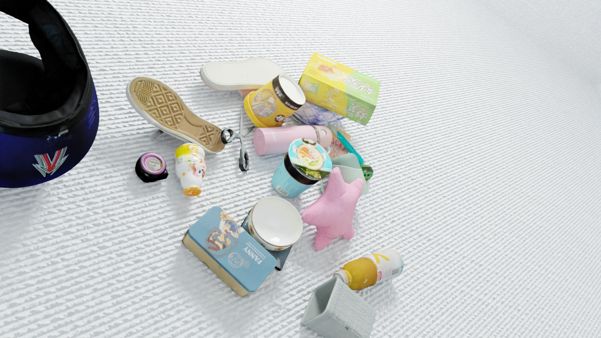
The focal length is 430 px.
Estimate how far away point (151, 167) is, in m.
0.84
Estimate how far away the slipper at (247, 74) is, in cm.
113.1
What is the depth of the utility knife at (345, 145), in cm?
116.5
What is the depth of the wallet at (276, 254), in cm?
91.4
